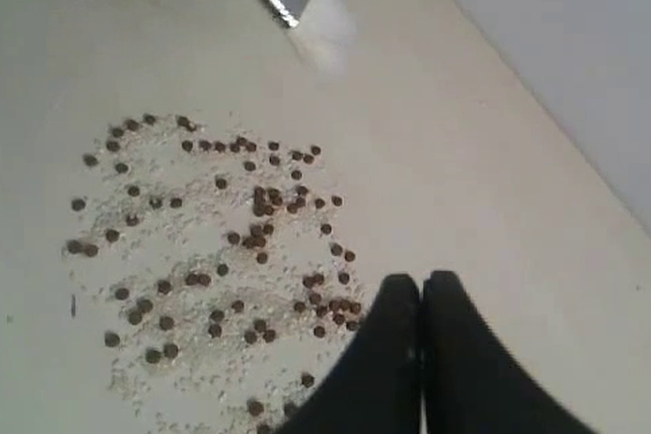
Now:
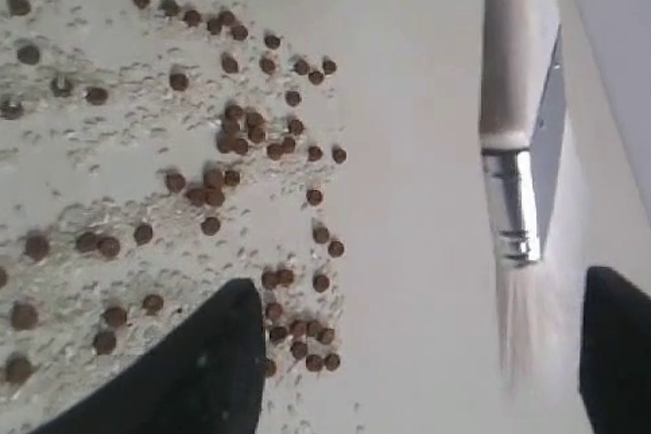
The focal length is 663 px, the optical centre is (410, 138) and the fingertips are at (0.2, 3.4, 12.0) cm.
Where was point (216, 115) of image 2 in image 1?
[249, 196]
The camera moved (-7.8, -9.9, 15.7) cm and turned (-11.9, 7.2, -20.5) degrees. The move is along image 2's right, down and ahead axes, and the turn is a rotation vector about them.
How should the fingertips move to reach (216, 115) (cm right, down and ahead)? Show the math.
Match in image 1: (249, 196)
Lens distortion: small
Without the rotation = (249, 196) rotated by (11.9, -7.2, 20.5) degrees = (171, -19)
Parallax in y = -19 - 115 = -134 px
Pixels from centre = -19 - 138 = -157 px
Depth = (focal length * move down - pixels from centre * move ahead) / parallax = (663 * (-9.9) - (-157) * 15.7) / (-134) = (-6563.7 - (-2464.9)) / (-134) = -4098.8 / (-134) = 30.6 cm
Right of the camera = (x - centre x) * depth / focal length = (216 - 410) * 30.6 / 663 = -9.0 cm
Down from the camera = (y - centre y) * depth / focal length = (115 - 138) * 30.6 / 663 = -1.1 cm
From the fingertips = (right, down, depth) - fingertips = (-9.0, -1.1, 30.6) - (0.2, 3.4, 12.0) = (-9.2, -4.5, 18.6) cm
Between the fingers? no
